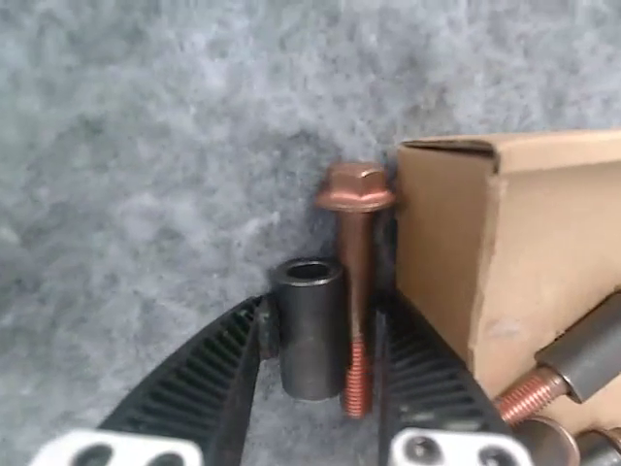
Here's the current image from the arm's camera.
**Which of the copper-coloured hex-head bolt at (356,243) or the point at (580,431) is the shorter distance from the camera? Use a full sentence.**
Looking at the copper-coloured hex-head bolt at (356,243) and the point at (580,431), the camera sits closer to the copper-coloured hex-head bolt at (356,243).

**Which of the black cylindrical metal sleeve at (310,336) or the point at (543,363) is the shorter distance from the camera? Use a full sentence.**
Looking at the black cylindrical metal sleeve at (310,336) and the point at (543,363), the camera sits closer to the black cylindrical metal sleeve at (310,336).

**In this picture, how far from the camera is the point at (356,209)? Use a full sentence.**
The camera is separated from the point at (356,209) by 10.0 cm.

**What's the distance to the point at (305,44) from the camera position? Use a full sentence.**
The point at (305,44) has a depth from the camera of 11.1 cm.

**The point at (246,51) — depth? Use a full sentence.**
The camera is separated from the point at (246,51) by 10.9 cm.

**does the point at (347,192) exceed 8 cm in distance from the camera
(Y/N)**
Y

